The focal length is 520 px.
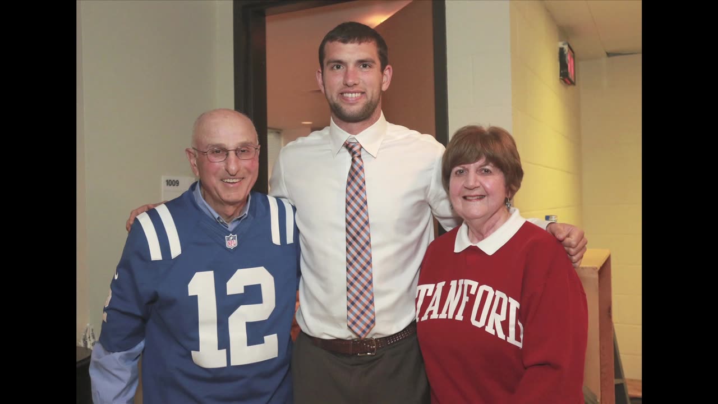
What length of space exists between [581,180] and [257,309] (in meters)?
4.36

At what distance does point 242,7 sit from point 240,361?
2114 mm

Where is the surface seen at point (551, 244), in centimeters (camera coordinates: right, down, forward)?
(54, 12, 145)

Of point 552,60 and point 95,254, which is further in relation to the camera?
point 552,60

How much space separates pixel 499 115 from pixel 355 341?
1.31 metres

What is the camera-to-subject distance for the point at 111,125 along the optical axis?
2299 mm

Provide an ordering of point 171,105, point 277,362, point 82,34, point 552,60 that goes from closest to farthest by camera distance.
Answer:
point 277,362 < point 82,34 < point 171,105 < point 552,60

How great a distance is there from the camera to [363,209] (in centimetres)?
176

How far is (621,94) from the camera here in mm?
5035

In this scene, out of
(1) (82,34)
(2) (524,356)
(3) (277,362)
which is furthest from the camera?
(1) (82,34)

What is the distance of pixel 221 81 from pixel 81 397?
5.96 feet

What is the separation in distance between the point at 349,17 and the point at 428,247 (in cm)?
297

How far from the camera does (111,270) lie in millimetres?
2299

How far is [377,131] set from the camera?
1.88 m

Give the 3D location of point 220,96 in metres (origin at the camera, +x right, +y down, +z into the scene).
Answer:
(-0.81, -0.62, 3.03)

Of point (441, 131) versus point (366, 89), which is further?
point (441, 131)

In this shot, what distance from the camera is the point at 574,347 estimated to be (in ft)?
4.49

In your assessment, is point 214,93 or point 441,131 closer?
point 441,131

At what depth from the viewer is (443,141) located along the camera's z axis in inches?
98.0

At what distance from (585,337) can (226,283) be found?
1.08 meters

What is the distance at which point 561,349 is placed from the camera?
4.42ft

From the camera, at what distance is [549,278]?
1396 millimetres

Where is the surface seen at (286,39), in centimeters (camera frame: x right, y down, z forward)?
(-69, -155, 493)
